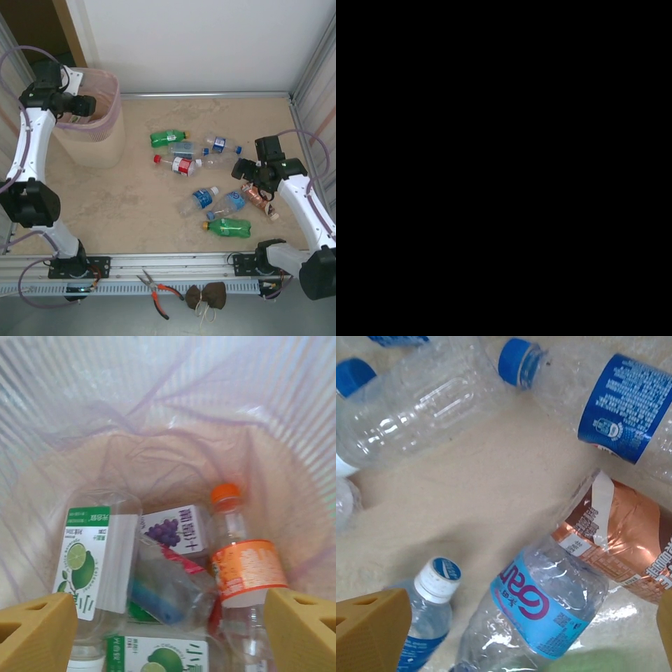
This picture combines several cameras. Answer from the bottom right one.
Question: If the jaws kept going straight ahead, would they pass within 3cm of the copper-brown bottle at <645, 539>? Return JSON.
Answer: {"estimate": false}

Question: Which horizontal and vertical shift centers the end effector on the blue-labelled bottle at <628, 406>? Use centimeters. A rough figure will do. Return JSON. Count right and down as positive.
Answer: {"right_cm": 5, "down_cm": -5}

Question: Along the approach direction, how far is the blue-labelled bottle at <628, 406> past the fingertips? Use centimeters. A rough figure will do. Return JSON.
Answer: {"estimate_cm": 9}

Question: Along the gripper's pointing direction, how far is the fingertip plane from the copper-brown bottle at <645, 539>? Use centimeters. A rough figure will do. Return JSON.
Answer: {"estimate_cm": 6}

